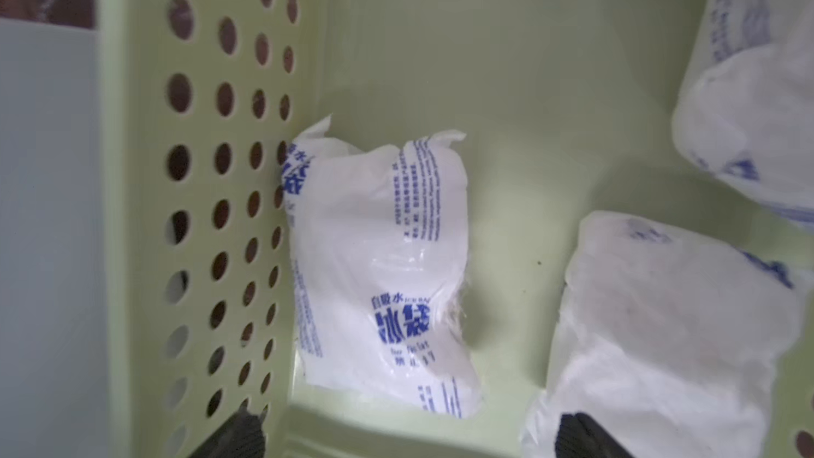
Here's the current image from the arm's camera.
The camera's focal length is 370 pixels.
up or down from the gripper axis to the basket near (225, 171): Up
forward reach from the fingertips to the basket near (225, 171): 3.6 centimetres
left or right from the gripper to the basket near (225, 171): Left
